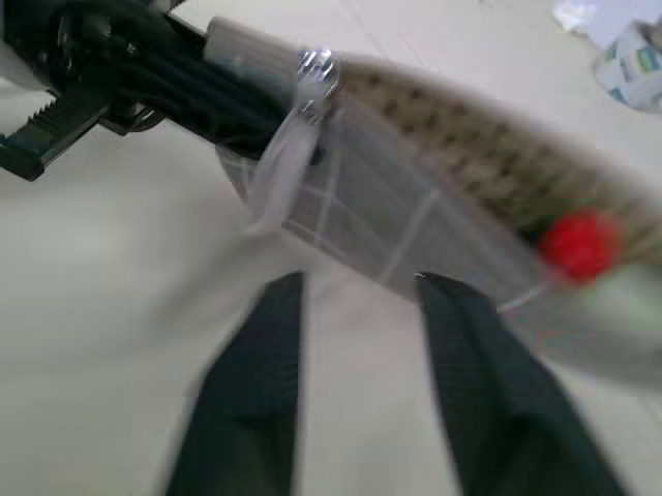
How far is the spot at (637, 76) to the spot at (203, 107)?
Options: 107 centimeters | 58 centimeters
58 centimeters
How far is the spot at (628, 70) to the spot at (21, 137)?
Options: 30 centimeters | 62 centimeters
62 centimeters
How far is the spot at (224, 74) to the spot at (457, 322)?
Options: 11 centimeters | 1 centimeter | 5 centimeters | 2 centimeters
11 centimeters
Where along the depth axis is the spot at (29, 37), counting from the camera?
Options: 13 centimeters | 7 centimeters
13 centimeters
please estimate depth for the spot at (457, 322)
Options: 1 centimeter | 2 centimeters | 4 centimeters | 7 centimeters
7 centimeters
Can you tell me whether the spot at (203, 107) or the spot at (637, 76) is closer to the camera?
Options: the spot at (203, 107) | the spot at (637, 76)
the spot at (203, 107)
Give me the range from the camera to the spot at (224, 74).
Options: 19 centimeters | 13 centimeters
13 centimeters
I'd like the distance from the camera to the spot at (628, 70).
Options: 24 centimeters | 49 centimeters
49 centimeters
